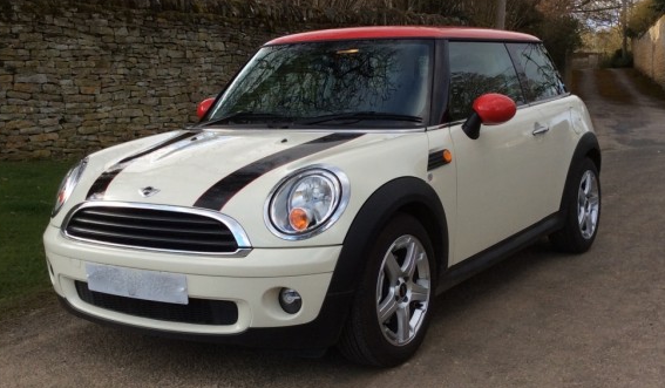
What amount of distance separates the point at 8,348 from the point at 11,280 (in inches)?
48.5

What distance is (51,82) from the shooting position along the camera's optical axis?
33.2 ft

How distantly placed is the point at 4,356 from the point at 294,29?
423 inches

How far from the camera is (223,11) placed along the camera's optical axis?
12.4 metres

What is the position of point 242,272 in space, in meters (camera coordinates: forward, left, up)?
(3.00, 0.37, -0.32)

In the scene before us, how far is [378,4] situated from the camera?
19.7m

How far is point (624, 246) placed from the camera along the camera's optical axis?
563cm

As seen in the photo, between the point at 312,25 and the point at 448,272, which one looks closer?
the point at 448,272

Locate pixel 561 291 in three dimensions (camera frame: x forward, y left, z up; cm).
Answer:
(461, -145, -62)

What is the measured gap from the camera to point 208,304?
3.15m

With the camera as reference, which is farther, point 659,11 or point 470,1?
point 659,11

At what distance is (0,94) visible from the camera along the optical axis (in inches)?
380

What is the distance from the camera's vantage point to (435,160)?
3723 mm

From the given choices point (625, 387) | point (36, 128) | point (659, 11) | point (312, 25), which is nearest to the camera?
point (625, 387)

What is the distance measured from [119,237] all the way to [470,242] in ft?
6.21

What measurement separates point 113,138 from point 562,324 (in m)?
8.42

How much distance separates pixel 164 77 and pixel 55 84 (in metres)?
1.84

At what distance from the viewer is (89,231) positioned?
3.37m

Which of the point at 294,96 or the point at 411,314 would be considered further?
the point at 294,96

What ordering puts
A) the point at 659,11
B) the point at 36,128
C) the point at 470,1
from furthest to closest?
the point at 659,11 → the point at 470,1 → the point at 36,128

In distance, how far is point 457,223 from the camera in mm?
3883

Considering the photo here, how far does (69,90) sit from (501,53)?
290 inches

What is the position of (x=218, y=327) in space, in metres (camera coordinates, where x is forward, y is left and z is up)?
(3.14, 0.49, -0.58)
